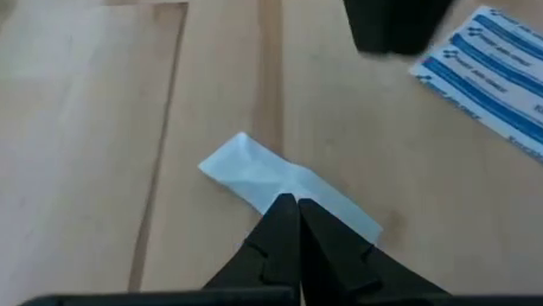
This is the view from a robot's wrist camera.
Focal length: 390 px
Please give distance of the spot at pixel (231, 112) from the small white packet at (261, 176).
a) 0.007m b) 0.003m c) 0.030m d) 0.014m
c

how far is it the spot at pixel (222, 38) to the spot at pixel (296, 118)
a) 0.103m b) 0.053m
b

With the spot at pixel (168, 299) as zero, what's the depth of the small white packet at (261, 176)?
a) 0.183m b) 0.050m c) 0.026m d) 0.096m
d

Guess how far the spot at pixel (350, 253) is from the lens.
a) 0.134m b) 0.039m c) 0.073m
c

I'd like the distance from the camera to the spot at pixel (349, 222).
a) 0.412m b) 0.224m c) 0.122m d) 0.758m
c

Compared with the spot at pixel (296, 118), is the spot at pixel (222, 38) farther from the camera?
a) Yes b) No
a

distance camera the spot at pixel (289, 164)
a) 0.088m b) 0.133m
b

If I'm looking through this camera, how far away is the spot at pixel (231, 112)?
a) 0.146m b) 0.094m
a

